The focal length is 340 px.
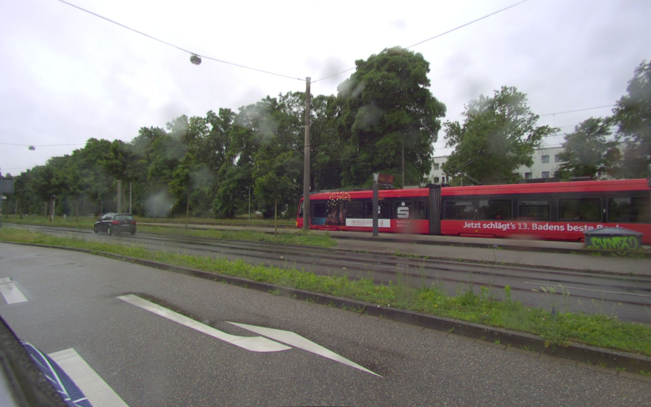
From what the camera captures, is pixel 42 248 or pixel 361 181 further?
pixel 361 181

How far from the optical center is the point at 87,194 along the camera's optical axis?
38.1 meters

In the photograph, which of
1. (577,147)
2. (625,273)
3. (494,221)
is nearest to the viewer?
(625,273)

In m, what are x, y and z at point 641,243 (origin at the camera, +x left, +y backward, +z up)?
(-11.05, -11.65, -1.36)

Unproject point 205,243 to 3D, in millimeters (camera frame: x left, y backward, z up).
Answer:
(7617, -22378, -2636)

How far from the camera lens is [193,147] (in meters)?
62.3

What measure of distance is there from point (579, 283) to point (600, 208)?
3.77 meters

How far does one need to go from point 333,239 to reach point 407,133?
74.9ft

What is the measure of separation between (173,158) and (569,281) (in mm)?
57328

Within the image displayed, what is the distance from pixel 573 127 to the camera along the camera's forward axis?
47903 mm

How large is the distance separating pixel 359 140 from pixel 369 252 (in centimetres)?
2246

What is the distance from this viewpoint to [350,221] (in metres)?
26.2

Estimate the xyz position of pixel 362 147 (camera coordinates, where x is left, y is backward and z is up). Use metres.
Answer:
(-4.39, -35.64, 5.59)

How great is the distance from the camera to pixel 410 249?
48.5 feet

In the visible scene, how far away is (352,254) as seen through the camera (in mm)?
14308

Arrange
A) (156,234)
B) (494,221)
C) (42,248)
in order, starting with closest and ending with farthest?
1. (42,248)
2. (494,221)
3. (156,234)

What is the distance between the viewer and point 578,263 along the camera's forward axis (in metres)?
10.6

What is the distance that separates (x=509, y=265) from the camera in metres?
11.0

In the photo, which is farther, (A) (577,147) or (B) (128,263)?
(A) (577,147)

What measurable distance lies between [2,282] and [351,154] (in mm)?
30692

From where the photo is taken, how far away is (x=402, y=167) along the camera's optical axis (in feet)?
113

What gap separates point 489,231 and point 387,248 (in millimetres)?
8301

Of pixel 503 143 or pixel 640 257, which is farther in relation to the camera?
pixel 503 143
